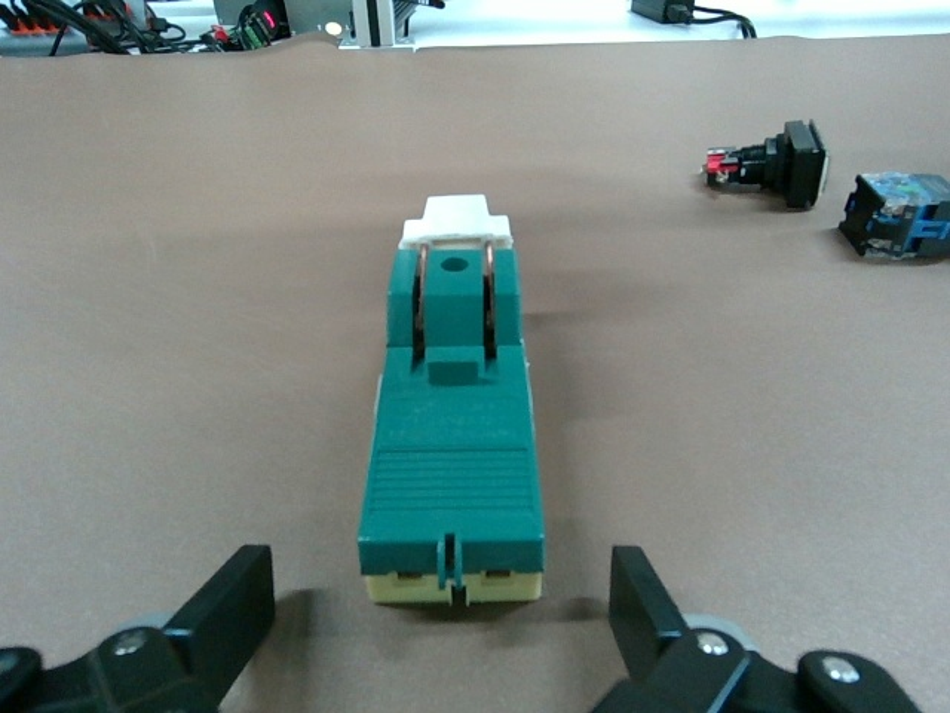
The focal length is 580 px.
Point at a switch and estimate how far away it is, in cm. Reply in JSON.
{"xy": [453, 431], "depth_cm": 15.3}
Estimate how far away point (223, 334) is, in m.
0.24
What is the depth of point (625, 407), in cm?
20.5
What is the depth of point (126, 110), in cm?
46.9
